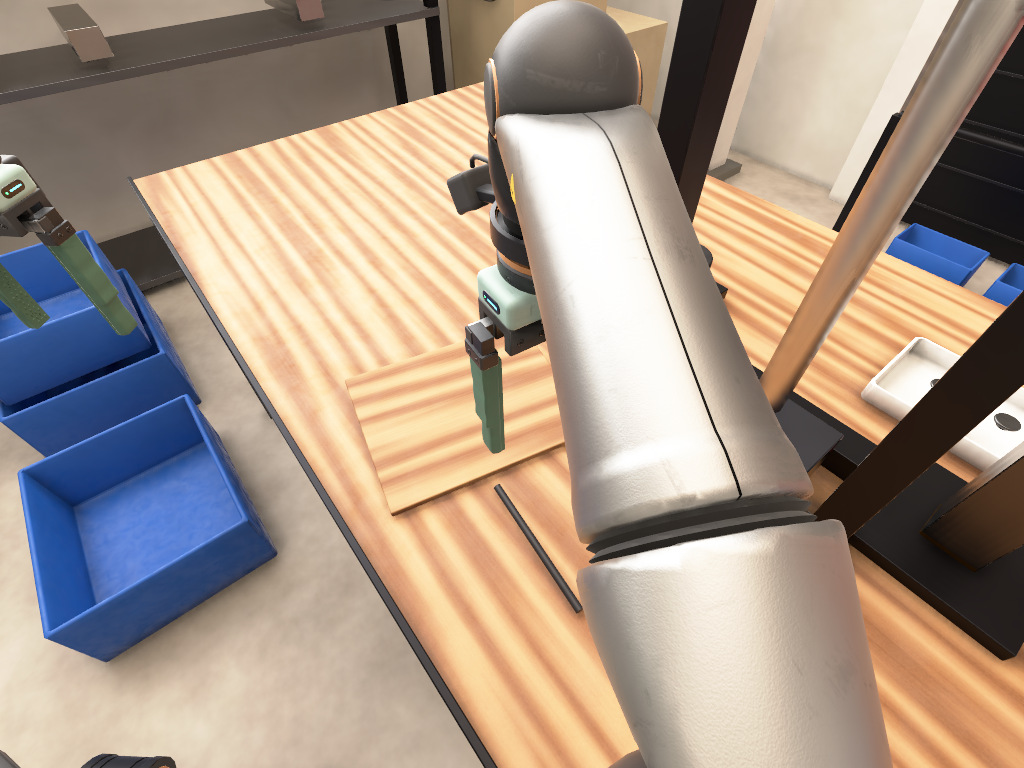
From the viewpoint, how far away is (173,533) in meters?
1.48

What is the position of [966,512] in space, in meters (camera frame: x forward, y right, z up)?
(0.533, 0.482, -0.136)

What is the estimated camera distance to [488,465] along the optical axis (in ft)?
2.19

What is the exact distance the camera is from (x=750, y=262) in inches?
38.56

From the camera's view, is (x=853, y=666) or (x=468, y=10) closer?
(x=853, y=666)

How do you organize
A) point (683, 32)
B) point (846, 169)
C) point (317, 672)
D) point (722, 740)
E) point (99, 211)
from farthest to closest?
point (846, 169)
point (99, 211)
point (317, 672)
point (683, 32)
point (722, 740)

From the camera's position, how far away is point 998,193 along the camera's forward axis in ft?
7.27

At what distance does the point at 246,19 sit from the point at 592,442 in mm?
2824

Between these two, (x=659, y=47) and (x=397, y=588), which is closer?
(x=397, y=588)

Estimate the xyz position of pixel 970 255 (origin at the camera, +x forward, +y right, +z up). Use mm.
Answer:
(2088, 1907, 534)

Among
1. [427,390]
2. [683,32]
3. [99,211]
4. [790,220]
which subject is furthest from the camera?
[99,211]

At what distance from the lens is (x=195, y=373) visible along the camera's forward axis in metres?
1.92

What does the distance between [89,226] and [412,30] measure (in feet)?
6.51

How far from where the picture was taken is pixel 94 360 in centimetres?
155.3

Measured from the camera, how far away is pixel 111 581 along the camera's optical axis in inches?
54.59

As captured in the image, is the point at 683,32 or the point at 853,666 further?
the point at 683,32

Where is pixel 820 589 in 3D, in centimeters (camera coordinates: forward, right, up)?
(10.8, 6.6, -4.4)

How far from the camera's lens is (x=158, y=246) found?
93.25 inches

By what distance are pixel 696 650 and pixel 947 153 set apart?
123.12 inches

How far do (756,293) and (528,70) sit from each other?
0.84 metres

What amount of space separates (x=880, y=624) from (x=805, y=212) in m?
2.67

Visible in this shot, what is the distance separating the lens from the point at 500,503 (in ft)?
2.10

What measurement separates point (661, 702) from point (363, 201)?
1209 mm
